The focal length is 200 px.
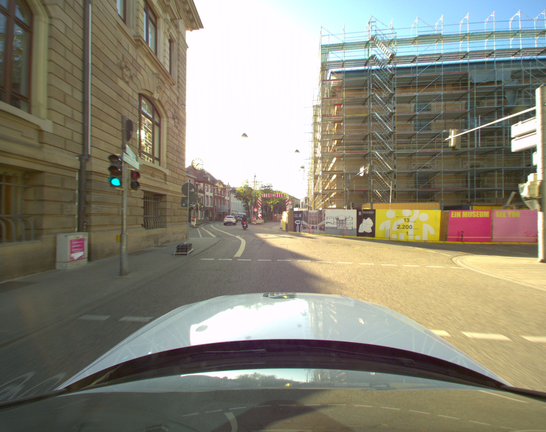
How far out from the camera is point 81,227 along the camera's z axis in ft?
21.3

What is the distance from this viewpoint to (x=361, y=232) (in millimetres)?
14834

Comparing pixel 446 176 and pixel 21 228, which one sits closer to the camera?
pixel 21 228

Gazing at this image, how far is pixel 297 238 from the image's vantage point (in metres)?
13.5

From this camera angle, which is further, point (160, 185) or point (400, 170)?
point (400, 170)

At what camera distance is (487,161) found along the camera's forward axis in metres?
22.4

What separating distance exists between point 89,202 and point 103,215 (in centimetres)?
58

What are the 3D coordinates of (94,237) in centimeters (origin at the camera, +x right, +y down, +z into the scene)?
(-598, 72, 668)

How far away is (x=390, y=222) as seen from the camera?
13941 mm

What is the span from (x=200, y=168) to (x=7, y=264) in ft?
35.6

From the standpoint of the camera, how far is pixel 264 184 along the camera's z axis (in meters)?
55.0

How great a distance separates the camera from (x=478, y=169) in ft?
69.7

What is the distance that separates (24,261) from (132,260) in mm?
2428

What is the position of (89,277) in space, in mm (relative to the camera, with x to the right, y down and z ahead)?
(-4742, 1549, 5163)

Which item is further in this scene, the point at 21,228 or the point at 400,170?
the point at 400,170

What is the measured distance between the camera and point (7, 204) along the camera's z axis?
5.37 m

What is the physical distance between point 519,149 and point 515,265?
4.77 metres

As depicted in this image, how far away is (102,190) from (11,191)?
1940 mm

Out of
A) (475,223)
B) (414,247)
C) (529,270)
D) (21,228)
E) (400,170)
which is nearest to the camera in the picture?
(21,228)

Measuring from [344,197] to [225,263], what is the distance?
2014 centimetres

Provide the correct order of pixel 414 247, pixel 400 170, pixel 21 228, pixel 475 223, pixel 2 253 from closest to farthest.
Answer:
1. pixel 2 253
2. pixel 21 228
3. pixel 414 247
4. pixel 475 223
5. pixel 400 170

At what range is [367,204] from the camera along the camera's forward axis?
19.1m

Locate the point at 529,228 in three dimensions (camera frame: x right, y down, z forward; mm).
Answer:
(15257, 807, 12328)
